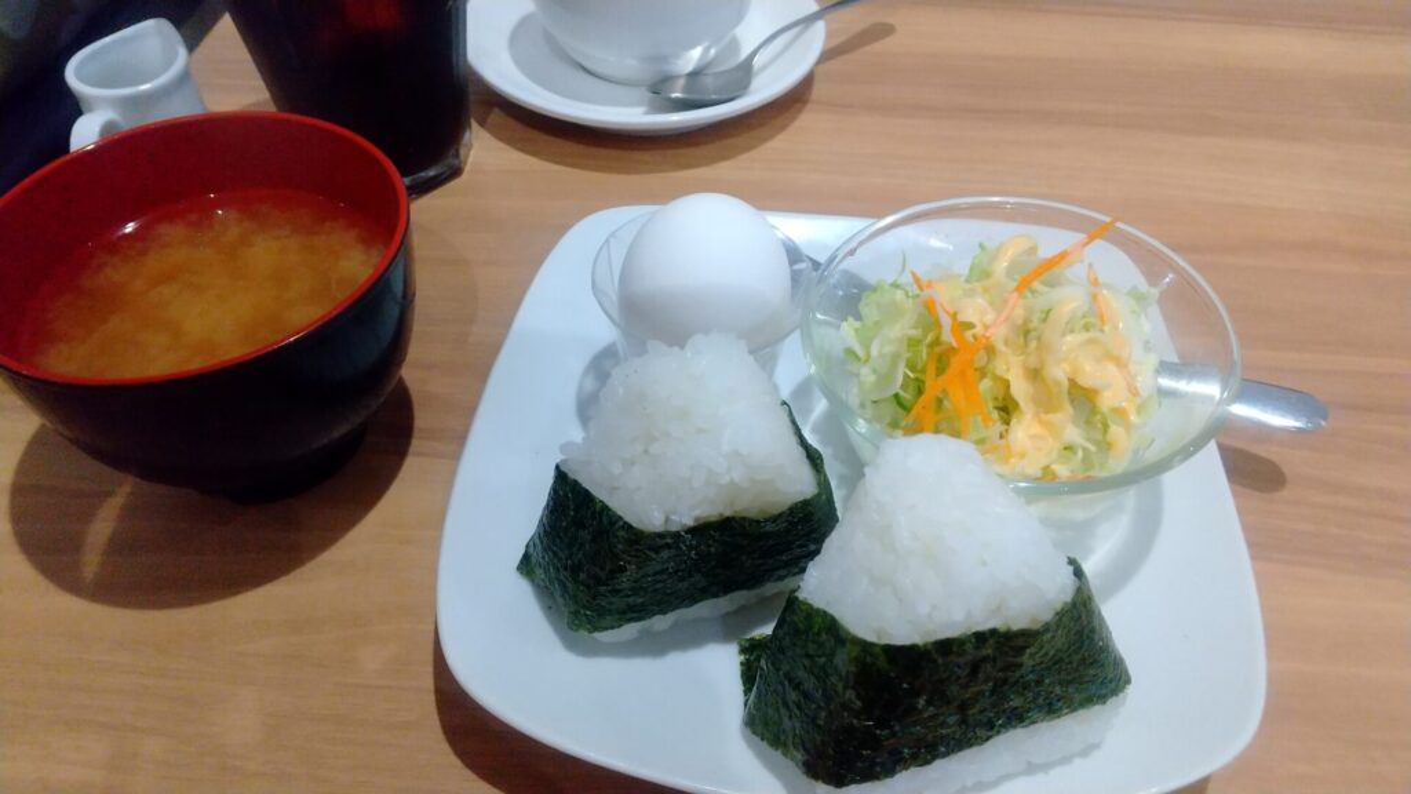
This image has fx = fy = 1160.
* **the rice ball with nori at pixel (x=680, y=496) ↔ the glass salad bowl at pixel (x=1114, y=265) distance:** 165 mm
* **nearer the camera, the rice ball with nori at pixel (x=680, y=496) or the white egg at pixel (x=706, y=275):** The rice ball with nori
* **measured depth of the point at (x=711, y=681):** 263 mm
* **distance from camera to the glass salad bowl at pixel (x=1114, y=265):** 341 mm
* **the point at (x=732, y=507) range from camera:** 256 mm
